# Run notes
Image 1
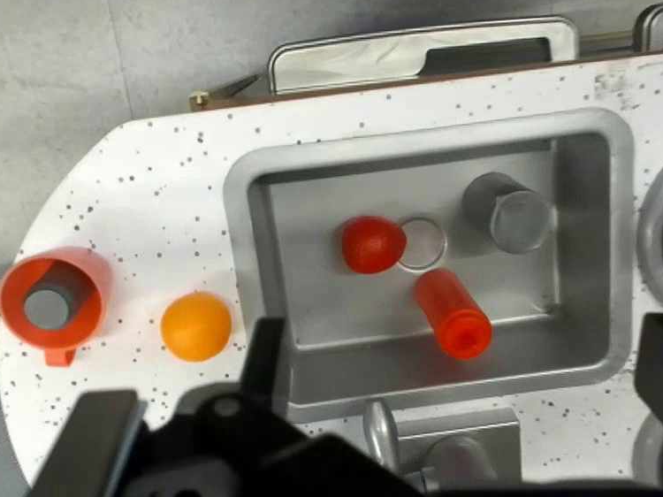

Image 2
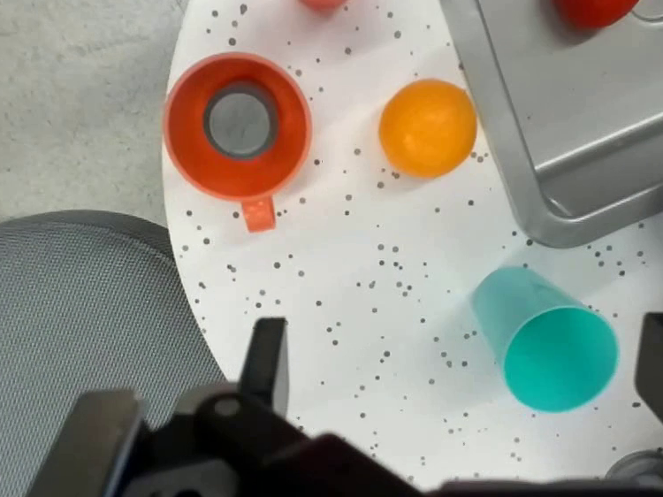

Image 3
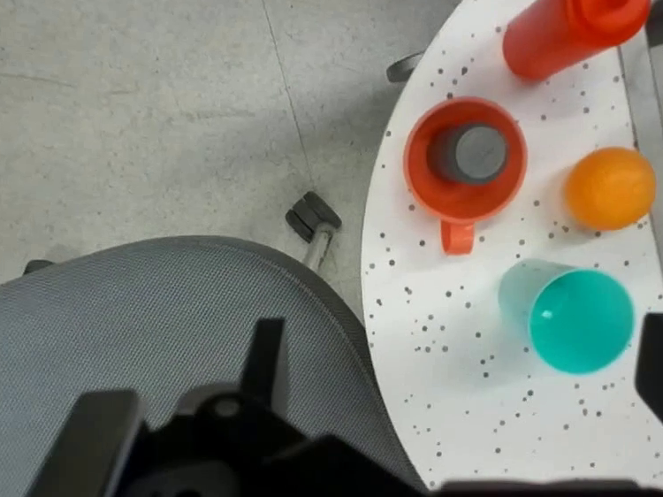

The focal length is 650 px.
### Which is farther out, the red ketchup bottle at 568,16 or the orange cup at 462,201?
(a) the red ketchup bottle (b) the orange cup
b

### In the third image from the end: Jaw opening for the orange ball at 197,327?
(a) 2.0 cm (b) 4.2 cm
b

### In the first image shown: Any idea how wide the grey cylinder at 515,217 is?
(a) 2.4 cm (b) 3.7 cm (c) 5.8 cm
b

